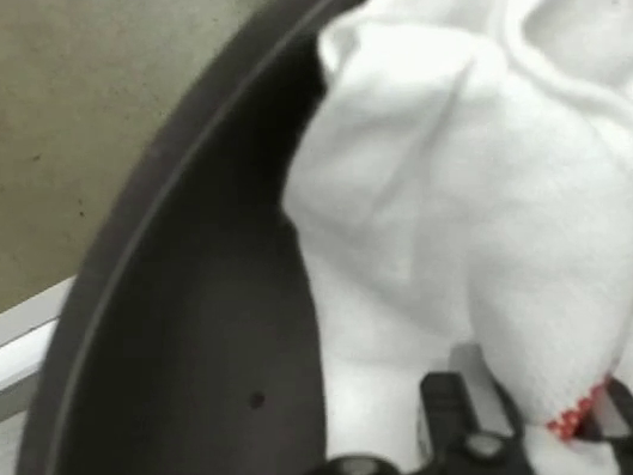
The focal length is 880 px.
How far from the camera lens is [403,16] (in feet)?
0.49

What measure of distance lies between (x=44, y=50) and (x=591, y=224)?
3.542ft

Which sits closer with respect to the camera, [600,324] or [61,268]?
[600,324]

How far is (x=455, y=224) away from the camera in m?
0.15

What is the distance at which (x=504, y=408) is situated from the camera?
0.471ft

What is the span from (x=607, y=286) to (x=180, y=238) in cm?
7.3

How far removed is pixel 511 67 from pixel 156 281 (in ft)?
0.23

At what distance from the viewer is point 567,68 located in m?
0.15

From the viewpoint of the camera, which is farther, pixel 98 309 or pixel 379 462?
pixel 98 309

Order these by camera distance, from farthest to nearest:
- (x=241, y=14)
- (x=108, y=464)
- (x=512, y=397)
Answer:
(x=241, y=14) → (x=108, y=464) → (x=512, y=397)

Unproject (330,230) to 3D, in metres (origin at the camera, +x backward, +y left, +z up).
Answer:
(-0.161, -0.003, 0.001)

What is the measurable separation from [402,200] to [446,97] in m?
0.02

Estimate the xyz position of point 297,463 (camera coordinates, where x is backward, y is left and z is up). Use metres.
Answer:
(-0.204, 0.004, -0.053)

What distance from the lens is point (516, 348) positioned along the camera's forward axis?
0.467 feet

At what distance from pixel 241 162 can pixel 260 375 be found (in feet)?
0.19

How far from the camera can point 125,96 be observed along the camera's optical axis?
44.44 inches

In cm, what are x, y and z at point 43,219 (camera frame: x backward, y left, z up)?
(-116.8, 35.4, 2.2)

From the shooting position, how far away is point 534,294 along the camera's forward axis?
141 millimetres

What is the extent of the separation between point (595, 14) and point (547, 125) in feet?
0.08

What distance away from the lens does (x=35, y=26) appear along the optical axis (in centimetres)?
111.8

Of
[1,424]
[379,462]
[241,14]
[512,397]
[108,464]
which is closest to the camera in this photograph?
[379,462]

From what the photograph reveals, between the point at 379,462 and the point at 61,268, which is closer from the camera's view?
the point at 379,462

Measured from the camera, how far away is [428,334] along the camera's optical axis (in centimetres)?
16.1
